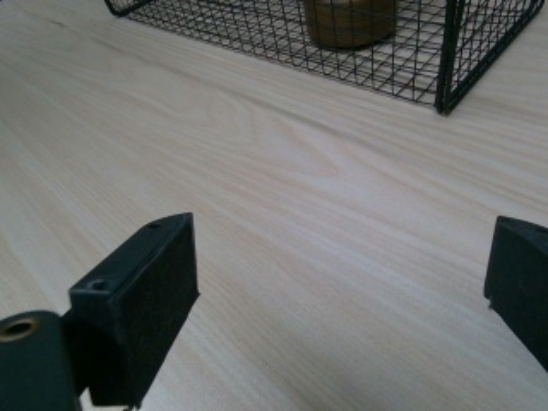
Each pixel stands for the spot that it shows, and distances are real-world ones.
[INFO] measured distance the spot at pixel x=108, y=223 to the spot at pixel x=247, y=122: 4 inches
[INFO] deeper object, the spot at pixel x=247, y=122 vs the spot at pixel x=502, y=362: the spot at pixel x=247, y=122
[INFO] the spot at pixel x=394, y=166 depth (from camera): 7 inches
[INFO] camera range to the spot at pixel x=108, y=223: 8 inches
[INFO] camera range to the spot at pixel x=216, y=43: 12 inches
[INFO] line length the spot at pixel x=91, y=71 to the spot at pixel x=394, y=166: 11 inches
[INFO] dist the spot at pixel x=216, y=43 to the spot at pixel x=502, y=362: 12 inches
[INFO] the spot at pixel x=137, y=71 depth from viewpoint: 12 inches
